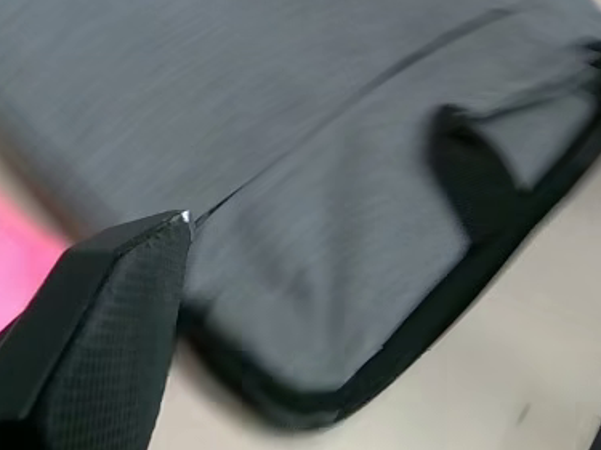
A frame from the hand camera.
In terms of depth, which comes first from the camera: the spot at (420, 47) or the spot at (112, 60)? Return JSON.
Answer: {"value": "spot at (112, 60)"}
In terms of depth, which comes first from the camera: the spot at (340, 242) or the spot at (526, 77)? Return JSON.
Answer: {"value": "spot at (340, 242)"}
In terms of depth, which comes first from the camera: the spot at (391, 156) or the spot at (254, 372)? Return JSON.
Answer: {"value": "spot at (254, 372)"}
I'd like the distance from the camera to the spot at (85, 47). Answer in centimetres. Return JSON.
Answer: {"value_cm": 26.3}
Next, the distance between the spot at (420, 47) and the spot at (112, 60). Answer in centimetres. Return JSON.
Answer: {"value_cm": 14.8}
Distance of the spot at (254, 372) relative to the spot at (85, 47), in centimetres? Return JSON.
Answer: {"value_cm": 14.9}
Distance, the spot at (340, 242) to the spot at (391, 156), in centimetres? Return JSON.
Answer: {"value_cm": 5.1}
